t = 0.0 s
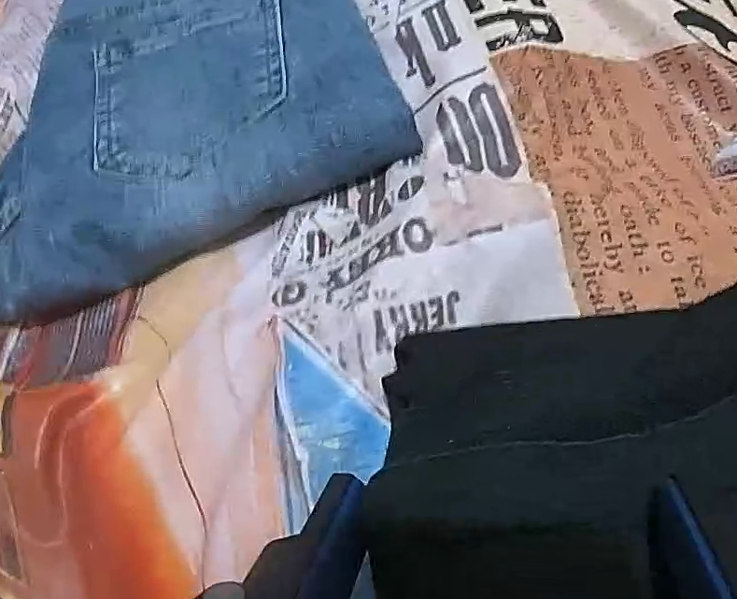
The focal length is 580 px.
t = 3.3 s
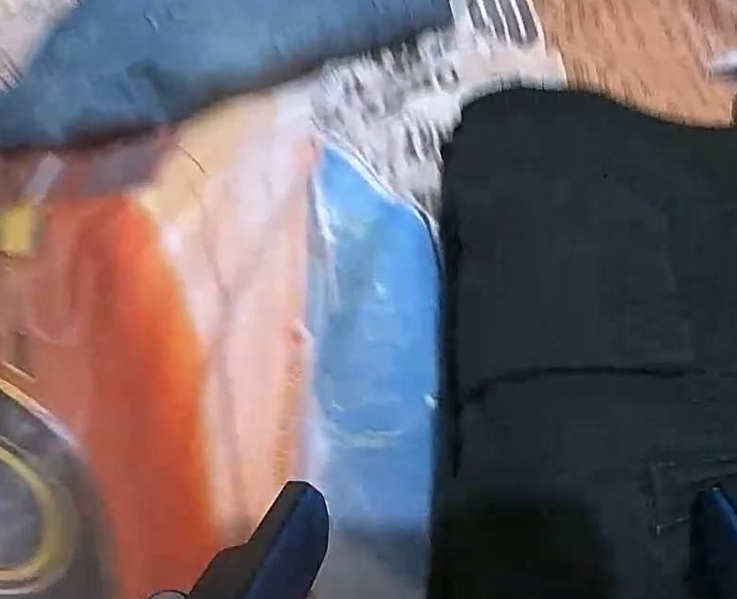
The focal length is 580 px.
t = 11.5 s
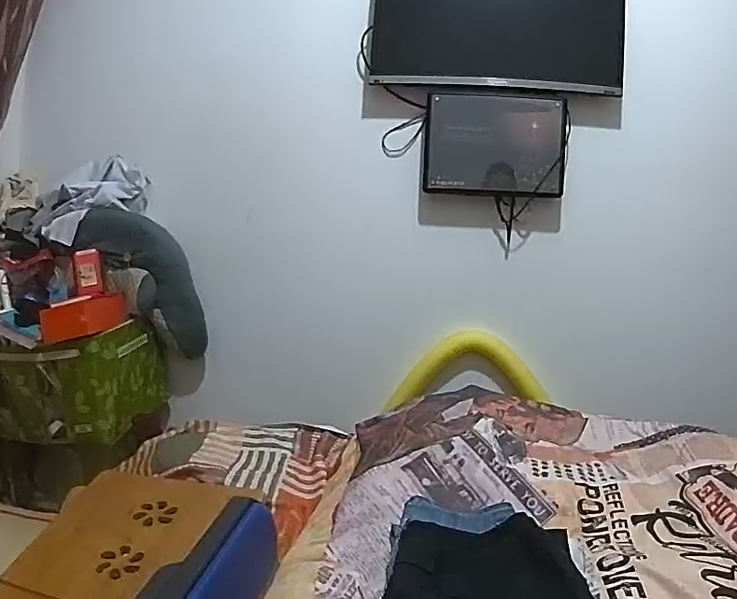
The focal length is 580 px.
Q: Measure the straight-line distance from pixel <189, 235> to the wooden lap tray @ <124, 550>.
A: My estimate is 121.5 cm.
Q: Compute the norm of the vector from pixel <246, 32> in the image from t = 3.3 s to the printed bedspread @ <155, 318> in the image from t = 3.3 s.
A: Roughly 15.0 cm in a straight line.
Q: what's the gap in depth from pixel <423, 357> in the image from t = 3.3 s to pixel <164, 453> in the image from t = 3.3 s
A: Roughly 2.9 cm farther from the camera.
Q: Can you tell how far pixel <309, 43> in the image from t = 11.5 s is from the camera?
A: Its depth is about 164.9 cm.
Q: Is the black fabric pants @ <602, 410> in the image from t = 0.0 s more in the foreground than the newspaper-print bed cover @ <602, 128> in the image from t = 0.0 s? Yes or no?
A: yes
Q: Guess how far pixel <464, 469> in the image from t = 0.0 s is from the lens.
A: Approximately 12.3 cm.
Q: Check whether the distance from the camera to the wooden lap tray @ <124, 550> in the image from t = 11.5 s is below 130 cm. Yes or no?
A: yes
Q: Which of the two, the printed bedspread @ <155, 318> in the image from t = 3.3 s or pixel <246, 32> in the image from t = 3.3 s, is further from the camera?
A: Pixel <246, 32> in the image from t = 3.3 s is further away.
